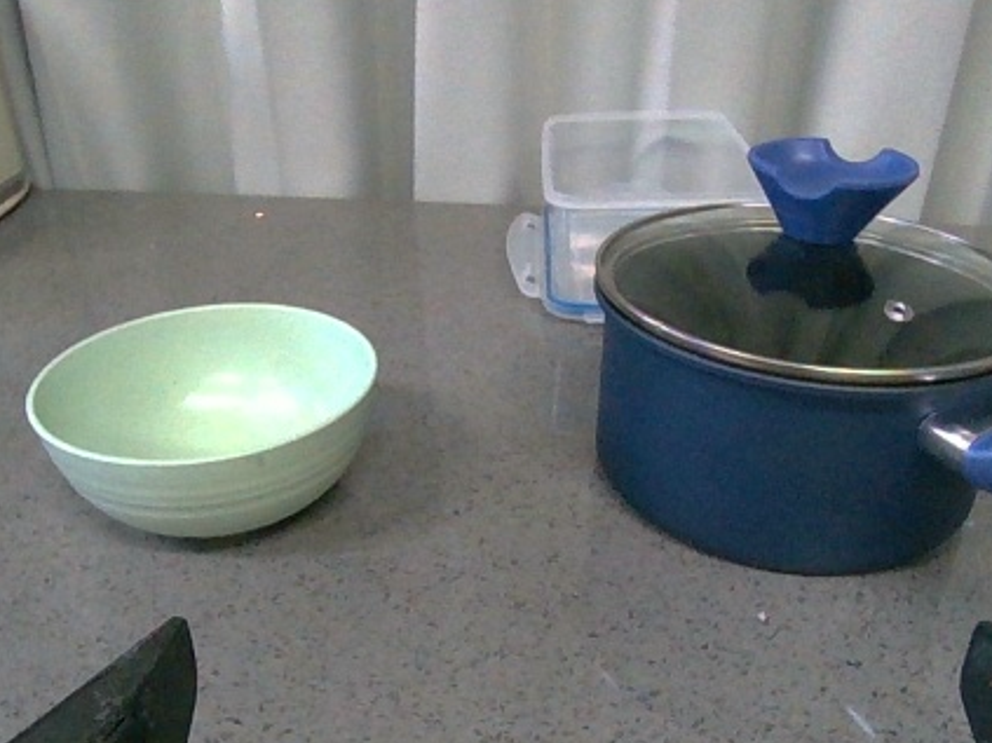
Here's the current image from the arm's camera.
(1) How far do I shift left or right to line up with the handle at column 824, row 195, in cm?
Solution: 10.9 centimeters to the right
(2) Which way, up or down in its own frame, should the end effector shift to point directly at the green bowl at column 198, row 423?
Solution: down
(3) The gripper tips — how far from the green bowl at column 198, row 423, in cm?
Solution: 34.6 centimeters
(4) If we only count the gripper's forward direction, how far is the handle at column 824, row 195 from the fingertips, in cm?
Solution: 24.5 centimeters
